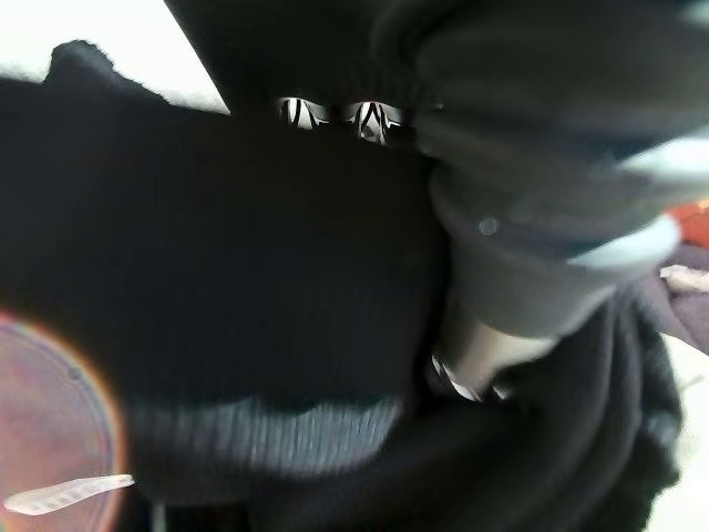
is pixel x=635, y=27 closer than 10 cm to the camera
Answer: yep
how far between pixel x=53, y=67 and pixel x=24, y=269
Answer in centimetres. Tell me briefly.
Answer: 5.5 cm or so.
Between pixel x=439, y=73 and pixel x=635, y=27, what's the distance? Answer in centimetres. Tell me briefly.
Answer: About 2.6 cm.
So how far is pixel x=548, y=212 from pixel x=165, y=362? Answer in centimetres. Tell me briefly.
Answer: Roughly 9.8 cm.
